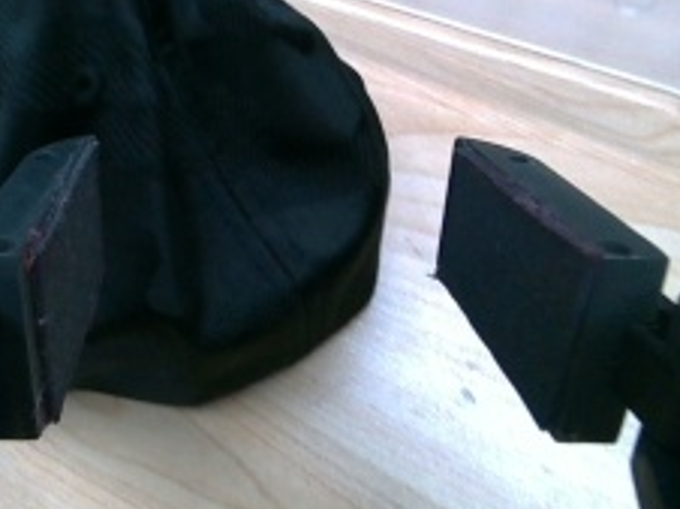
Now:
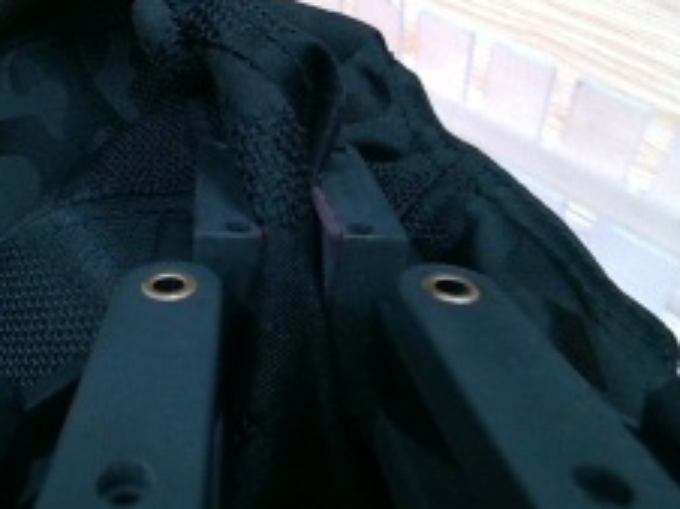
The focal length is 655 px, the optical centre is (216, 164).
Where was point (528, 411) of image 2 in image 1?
on the gripper
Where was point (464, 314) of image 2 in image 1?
on the gripper
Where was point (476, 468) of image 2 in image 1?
on the gripper
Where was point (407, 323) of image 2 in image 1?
on the gripper
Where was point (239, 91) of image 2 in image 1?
moved
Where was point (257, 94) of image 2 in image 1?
moved
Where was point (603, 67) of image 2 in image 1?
out of view
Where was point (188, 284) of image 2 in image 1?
on the gripper
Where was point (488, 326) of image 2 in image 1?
on the gripper
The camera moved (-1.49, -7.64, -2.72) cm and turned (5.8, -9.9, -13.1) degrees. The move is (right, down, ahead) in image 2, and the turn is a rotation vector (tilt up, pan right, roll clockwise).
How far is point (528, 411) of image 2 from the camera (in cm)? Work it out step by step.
Same point in image 1: it moves with the camera, so can't triangulate
Depth by eye ≈ 5.5 cm
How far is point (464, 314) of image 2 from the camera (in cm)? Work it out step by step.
Same point in image 1: it moves with the camera, so can't triangulate
Depth by eye ≈ 6.8 cm
